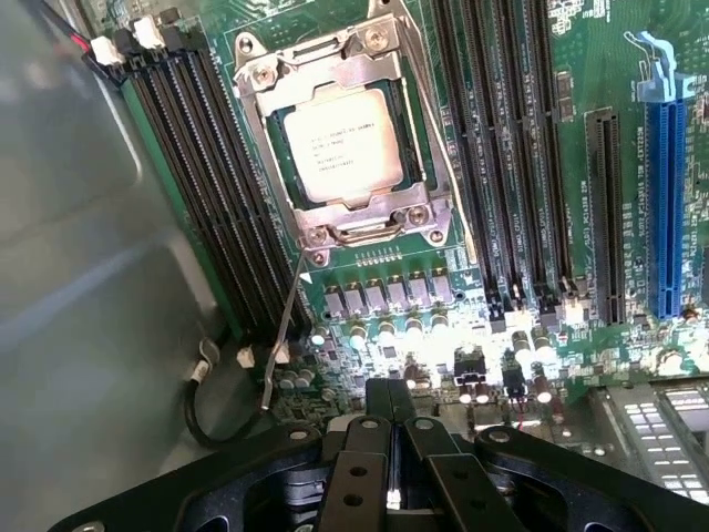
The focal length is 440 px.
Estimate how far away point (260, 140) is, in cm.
19.0
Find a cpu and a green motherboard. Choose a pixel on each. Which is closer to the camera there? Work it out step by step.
Cpu: pixel (338, 143), depth ≈ 17.7 cm
Green motherboard: pixel (553, 43), depth ≈ 15.5 cm
Comparison: 15.5 < 17.7
Closer to the camera: green motherboard
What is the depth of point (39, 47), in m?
0.16
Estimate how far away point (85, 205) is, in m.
0.17
